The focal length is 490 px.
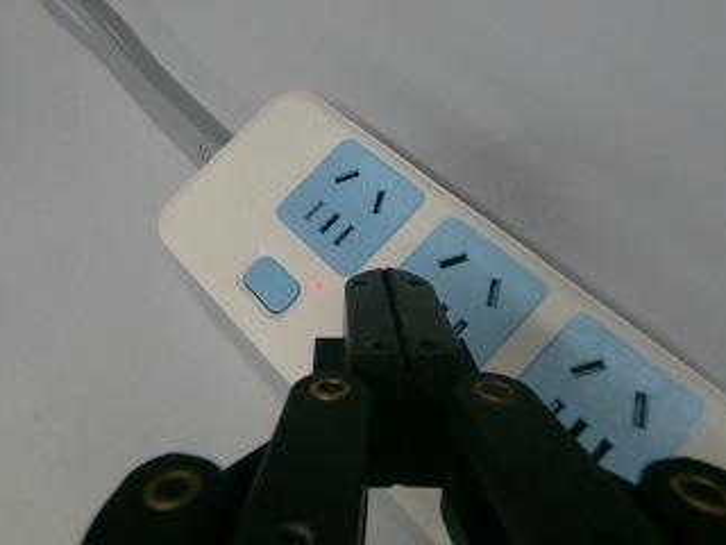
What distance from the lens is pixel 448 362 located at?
0.08 meters

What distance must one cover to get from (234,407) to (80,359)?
68mm

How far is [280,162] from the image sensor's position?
0.512 feet

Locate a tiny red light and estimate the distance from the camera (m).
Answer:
(318, 284), 0.140 m

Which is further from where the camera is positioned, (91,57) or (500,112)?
(91,57)

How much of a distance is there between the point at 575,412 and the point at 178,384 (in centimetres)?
12.6

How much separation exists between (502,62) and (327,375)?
15.6 cm

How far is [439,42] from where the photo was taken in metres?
0.19

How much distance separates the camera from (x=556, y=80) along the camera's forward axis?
17.9 cm

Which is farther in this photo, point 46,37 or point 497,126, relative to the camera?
point 46,37

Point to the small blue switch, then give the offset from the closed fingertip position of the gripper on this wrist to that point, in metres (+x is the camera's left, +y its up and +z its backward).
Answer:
(271, 282), offset (0.029, 0.003, -0.031)

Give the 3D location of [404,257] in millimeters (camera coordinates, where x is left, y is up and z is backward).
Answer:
(-11, 4, -138)

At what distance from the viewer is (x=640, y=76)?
173 mm

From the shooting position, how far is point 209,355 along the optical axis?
171 millimetres

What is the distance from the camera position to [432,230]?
5.46 inches

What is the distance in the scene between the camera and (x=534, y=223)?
0.17 meters

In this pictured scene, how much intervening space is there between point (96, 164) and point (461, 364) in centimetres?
19.8

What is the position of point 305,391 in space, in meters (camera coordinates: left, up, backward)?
(0.008, -0.017, -0.070)

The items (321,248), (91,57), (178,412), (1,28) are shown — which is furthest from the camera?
(1,28)
